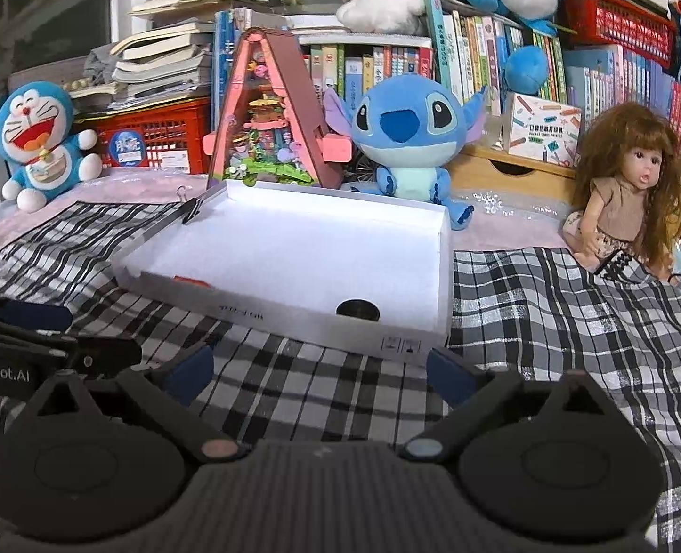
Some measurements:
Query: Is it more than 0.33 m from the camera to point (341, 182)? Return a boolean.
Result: True
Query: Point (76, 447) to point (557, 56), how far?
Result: The real-world distance between point (76, 447) and point (557, 56) is approximately 0.659 m.
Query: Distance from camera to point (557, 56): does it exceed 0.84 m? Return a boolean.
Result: False
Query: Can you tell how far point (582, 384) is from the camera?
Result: In this image, the depth of point (582, 384) is roughly 0.070 m.
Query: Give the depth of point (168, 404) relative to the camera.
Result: From the lens, point (168, 404) is about 0.067 m away.
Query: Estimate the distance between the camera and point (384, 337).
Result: Looking through the camera, point (384, 337) is about 0.235 m away.
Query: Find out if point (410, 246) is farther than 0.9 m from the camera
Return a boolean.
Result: False
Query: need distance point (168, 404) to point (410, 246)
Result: The distance of point (168, 404) from point (410, 246) is about 0.334 m.
